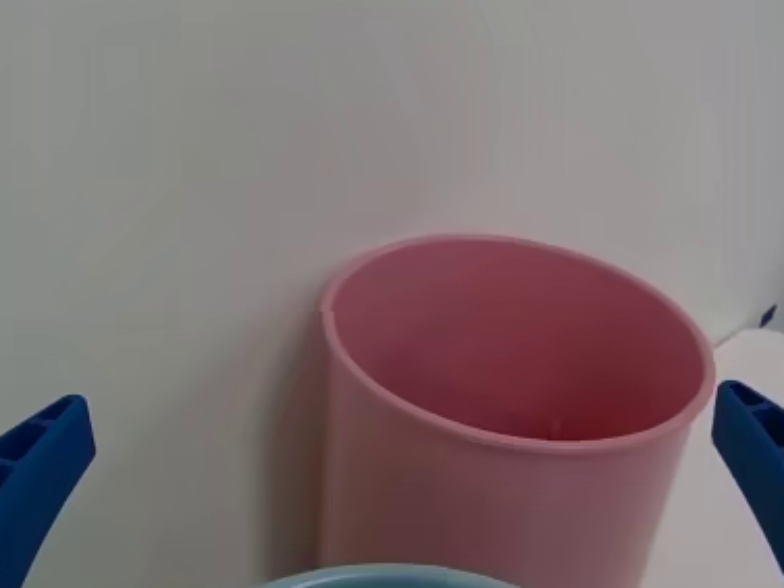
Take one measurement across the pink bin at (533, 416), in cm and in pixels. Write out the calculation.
True size ≈ 13.7 cm
Edge pixels: (332, 380), (676, 460)
Apparent size = √((676 − 332)² + (460 − 380)²) = 353 px
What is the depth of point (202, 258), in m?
0.327
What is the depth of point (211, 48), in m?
0.299
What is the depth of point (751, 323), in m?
0.781
